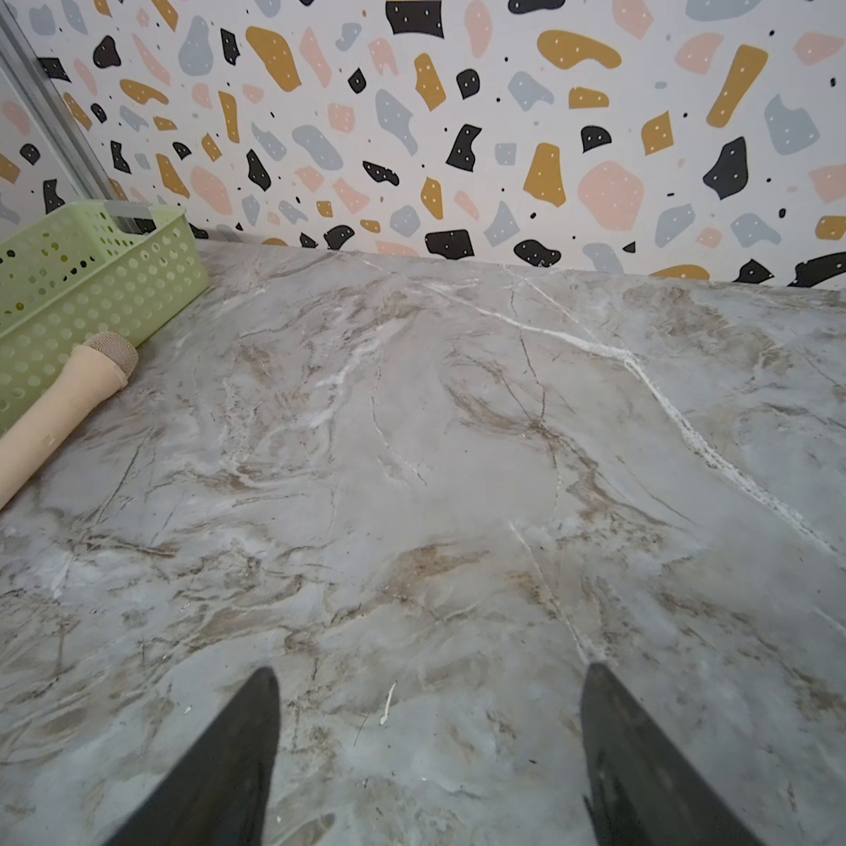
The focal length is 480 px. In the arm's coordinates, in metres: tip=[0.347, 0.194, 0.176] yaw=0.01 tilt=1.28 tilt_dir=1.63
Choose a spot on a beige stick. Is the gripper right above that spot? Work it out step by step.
Beige stick: pixel (5, 468)
Where the gripper would land: (487, 826)
Offset right in the image ≈ -0.349 m
Offset up in the image ≈ 0.212 m
Image right, in the arm's axes = (cos(yaw), sin(yaw)) = (cos(0.01), sin(0.01)) = (1.000, 0.010)
Image up, in the arm's axes = (-sin(yaw), cos(yaw)) = (-0.010, 1.000)
Move = offset right × image right + offset up × image up = -0.349 × (1.000, 0.010) + 0.212 × (-0.010, 1.000) = (-0.351, 0.209) m
Target = tip + move = (0.347, 0.194) + (-0.351, 0.209) = (-0.004, 0.403) m
Distance to move = √((-0.351)² + 0.209²) = 0.409 m
Lined up (within 0.02 m)? 0.409 ≥ 0.02, so no
